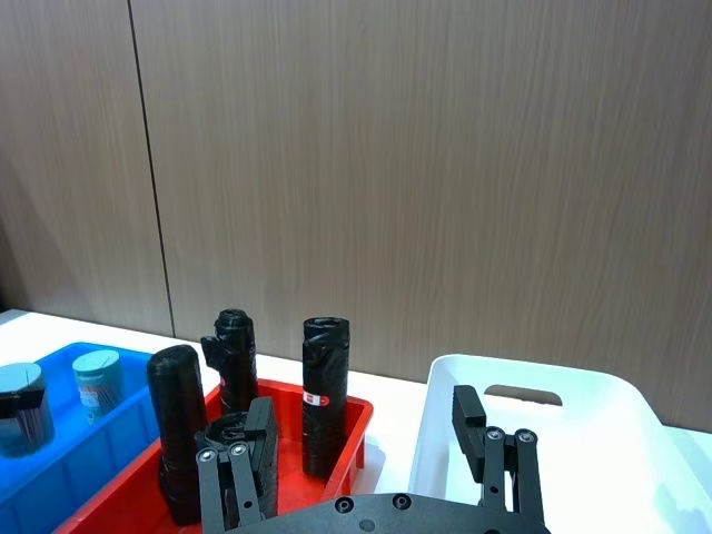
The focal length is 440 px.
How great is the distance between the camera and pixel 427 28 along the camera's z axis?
48.7cm

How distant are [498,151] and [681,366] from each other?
33.4cm

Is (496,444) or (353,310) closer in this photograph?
(496,444)

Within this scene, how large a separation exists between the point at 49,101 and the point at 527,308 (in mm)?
767

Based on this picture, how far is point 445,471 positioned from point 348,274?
0.906 feet

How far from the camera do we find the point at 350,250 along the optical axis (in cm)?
60.1

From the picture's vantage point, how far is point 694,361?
0.507 m

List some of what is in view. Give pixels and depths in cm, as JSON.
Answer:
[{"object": "white box", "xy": [534, 413], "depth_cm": 46.4}, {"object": "blue box", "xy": [61, 473], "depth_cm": 38.4}]

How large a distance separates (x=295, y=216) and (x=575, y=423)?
421 mm

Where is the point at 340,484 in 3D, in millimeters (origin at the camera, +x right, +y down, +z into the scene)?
(-11, 180, 362)

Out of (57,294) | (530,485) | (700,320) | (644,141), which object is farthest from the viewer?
(57,294)

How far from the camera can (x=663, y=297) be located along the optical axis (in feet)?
1.629

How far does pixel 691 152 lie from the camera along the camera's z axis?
1.457 feet

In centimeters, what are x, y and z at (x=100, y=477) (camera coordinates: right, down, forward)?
(-25.1, 20.8, 42.9)

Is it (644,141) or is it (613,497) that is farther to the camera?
(644,141)

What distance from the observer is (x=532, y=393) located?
1.899 ft

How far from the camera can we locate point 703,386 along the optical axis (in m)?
0.513

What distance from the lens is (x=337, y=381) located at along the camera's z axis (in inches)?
16.79
